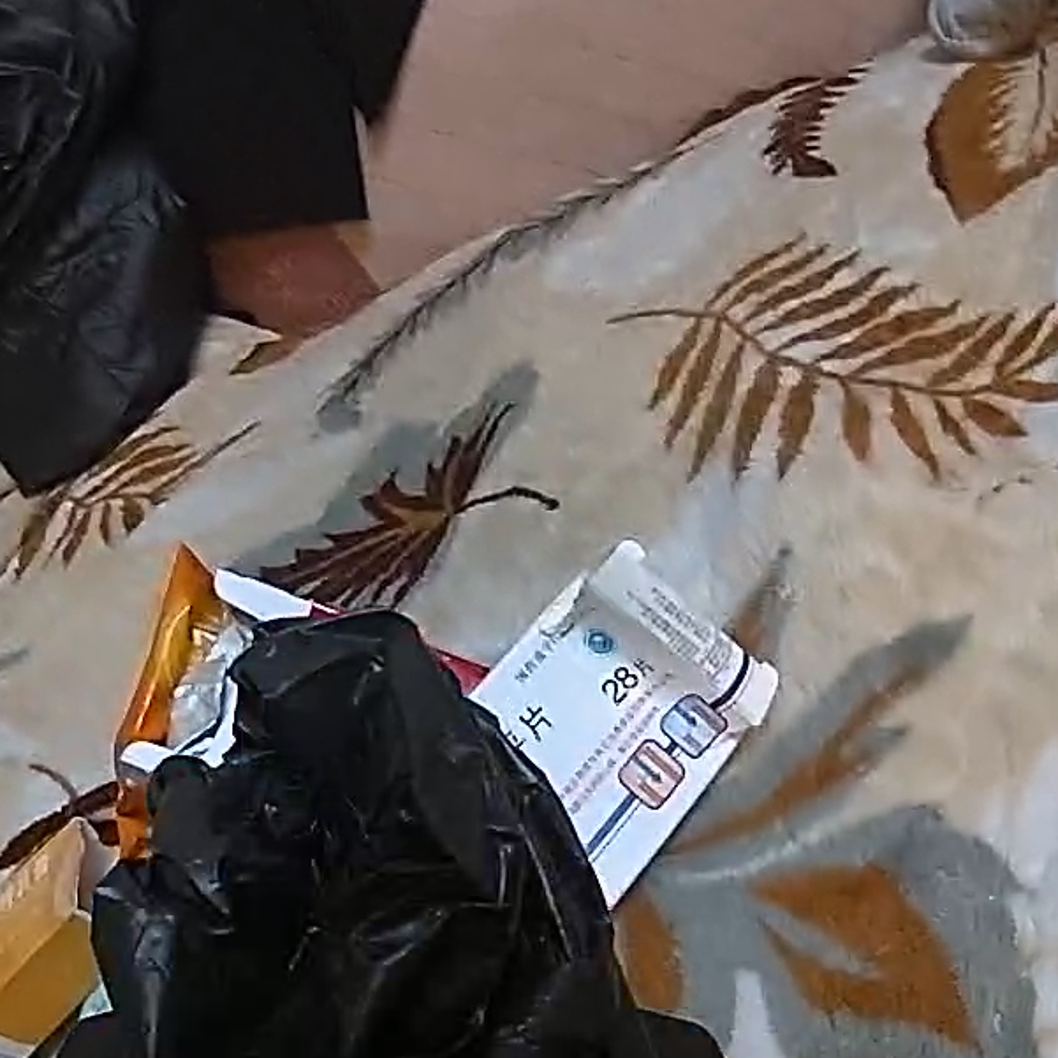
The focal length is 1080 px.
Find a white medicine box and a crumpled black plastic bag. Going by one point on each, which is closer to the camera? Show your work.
White medicine box: at (629, 734), depth ≈ 21.9 cm
Crumpled black plastic bag: at (347, 928), depth ≈ 9.8 cm
Depths: 9.8 < 21.9
Answer: crumpled black plastic bag
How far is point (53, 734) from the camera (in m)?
0.389
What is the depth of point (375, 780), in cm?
10.7
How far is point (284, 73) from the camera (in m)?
0.530
